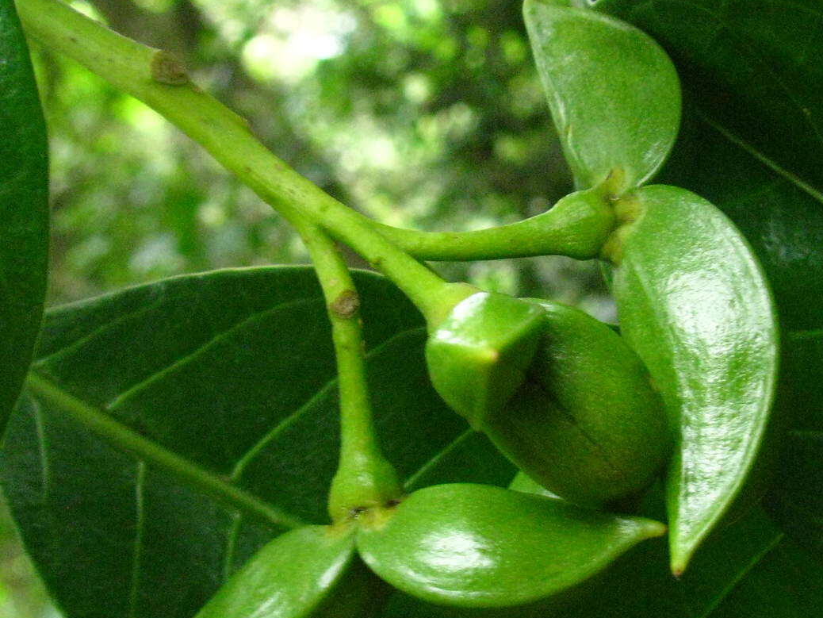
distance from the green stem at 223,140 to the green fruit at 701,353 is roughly 5.4 cm
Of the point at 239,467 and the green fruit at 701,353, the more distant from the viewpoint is the point at 239,467.
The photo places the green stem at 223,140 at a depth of 18.8 cm.
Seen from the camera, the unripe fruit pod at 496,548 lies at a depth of 16.7 cm.
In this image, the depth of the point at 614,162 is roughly 18.7 cm.
